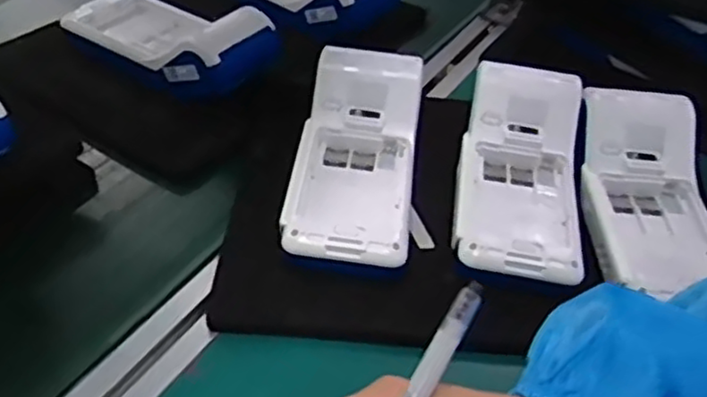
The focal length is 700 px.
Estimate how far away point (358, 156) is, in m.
0.448
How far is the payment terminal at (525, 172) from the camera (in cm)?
47.6
